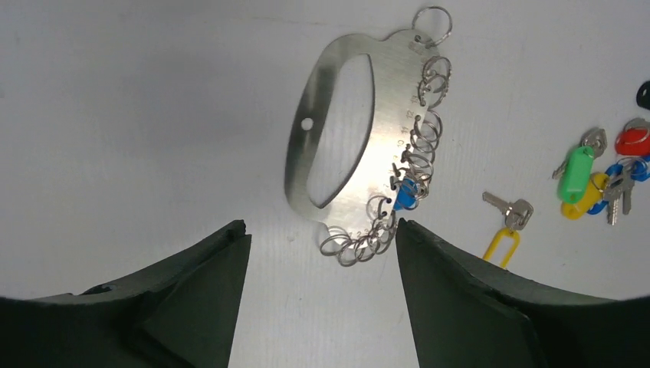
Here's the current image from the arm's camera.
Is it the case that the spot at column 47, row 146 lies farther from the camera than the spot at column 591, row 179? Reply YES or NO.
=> NO
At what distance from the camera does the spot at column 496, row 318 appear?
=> approximately 0.061 meters
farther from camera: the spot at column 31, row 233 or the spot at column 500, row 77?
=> the spot at column 500, row 77
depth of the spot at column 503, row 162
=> approximately 0.258 meters
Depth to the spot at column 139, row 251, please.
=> approximately 0.217 meters
